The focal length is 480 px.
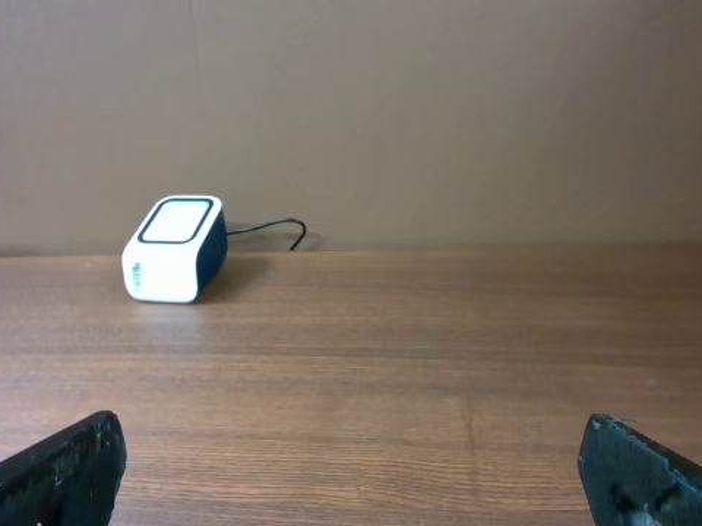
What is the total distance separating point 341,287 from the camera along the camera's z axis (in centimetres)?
54.5

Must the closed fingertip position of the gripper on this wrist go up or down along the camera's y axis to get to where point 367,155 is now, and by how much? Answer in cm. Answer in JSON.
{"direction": "up", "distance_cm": 16.9}

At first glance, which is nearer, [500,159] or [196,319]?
[196,319]

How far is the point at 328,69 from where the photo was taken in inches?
21.78

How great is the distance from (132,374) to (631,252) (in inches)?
23.02

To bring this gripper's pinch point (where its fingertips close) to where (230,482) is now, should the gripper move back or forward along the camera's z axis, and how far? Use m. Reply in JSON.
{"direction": "forward", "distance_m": 0.214}

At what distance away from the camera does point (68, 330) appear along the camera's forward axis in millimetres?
489

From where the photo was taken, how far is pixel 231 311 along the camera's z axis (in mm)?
509

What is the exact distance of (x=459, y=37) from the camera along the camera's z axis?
20.81 inches

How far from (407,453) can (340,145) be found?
0.39m

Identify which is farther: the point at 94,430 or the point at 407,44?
the point at 407,44

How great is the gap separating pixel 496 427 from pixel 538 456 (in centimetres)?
3.4

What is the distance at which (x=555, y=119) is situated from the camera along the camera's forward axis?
0.56m

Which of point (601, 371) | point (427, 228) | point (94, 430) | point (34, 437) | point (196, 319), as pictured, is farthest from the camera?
point (427, 228)

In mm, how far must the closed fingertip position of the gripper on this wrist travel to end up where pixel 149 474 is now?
283

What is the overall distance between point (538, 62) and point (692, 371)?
0.36 metres

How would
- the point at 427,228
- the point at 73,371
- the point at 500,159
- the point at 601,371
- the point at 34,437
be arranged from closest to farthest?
1. the point at 34,437
2. the point at 601,371
3. the point at 73,371
4. the point at 500,159
5. the point at 427,228

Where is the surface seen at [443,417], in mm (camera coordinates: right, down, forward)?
(69, 115, 353)

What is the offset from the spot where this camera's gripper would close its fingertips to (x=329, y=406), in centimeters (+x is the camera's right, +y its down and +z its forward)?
(-1.7, 7.8, 27.5)

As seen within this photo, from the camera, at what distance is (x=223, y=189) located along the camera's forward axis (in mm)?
630

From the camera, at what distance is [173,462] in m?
0.33

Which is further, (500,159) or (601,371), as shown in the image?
(500,159)

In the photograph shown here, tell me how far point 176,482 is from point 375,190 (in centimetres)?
41.3

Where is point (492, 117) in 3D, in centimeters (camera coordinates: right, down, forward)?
(16.9, -17.4, 56.5)

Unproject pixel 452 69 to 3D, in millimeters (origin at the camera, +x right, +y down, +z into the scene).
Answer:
(117, -223, 544)

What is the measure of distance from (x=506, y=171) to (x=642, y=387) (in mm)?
310

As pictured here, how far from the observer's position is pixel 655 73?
20.91 inches
